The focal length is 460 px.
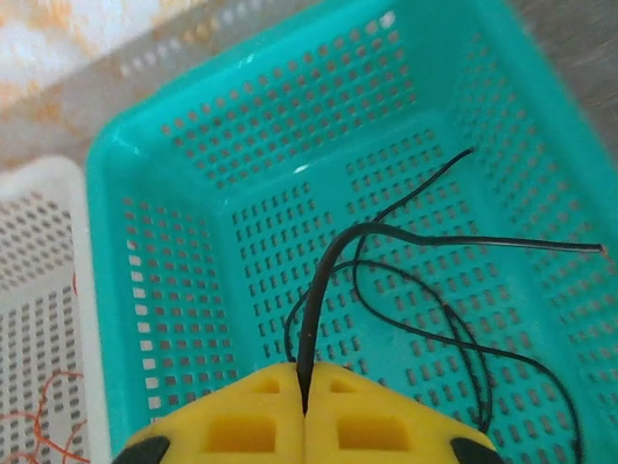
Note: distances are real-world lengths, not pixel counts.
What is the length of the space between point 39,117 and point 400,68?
285 mm

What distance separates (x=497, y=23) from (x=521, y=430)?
220 mm

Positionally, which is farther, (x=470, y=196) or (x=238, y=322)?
(x=238, y=322)

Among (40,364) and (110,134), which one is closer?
(110,134)

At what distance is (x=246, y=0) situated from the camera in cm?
31.1

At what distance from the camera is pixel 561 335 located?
0.841 feet

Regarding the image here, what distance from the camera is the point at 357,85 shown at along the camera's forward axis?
303 mm

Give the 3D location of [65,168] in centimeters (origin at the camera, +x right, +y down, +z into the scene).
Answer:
(-16.0, -4.2, 29.7)

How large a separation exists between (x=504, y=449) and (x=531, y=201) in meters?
0.141

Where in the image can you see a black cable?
[397, 231]

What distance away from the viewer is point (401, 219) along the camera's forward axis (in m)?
0.316

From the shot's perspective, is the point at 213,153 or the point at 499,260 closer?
the point at 499,260

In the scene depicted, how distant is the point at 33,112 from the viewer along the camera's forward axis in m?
0.353

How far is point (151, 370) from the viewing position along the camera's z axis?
255mm

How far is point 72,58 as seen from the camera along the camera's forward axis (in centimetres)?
31.9

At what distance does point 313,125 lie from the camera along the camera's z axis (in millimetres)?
323

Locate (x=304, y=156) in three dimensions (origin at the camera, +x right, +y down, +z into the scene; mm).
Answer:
(-3, -58, 347)

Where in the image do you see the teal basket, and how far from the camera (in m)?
(271, 127), 0.318 m

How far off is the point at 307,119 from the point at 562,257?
18.2cm
